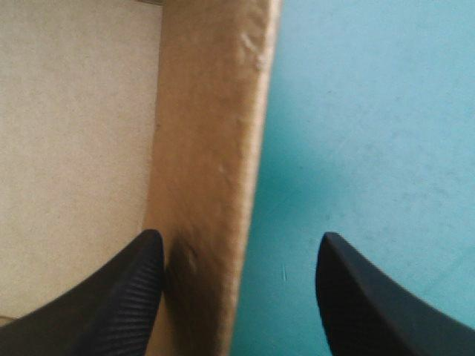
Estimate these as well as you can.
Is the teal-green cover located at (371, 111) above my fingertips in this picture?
Yes.

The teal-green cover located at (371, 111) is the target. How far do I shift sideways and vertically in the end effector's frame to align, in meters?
It's 0.062 m to the right and 0.033 m up.

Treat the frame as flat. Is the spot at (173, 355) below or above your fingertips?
In the frame, the spot at (173, 355) is below the fingertips.

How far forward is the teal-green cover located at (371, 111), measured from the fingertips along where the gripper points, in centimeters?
Around 6.9 cm forward.

